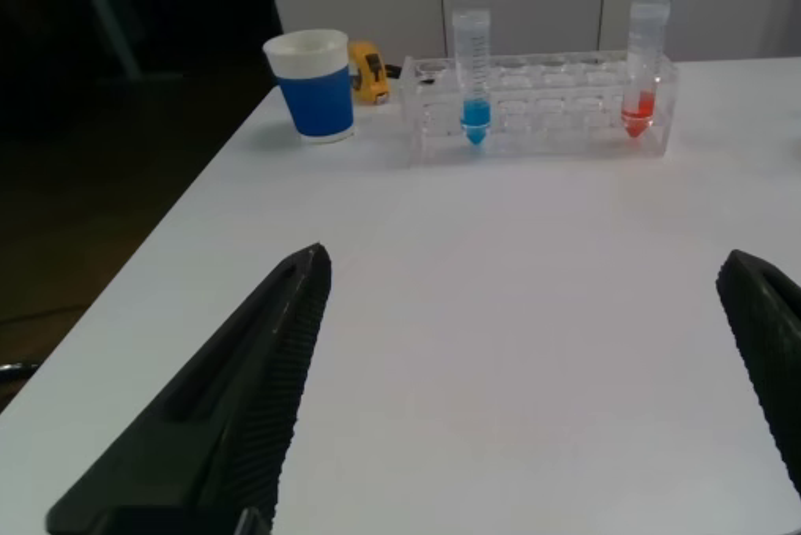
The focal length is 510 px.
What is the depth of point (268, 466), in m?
0.081
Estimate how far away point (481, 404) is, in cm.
27.0
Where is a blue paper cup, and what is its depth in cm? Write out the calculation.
Position in the image: (308, 54)
Edge pixels: (304, 30), (312, 140)
Size in pixels = √((312 - 304)² + (140 - 30)²) = 110 px
Real size ≈ 10.6 cm
Depth = focal length · real size / size in pixels = 510 · 10.6 / 110 = 49.1 cm
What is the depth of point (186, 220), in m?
0.420
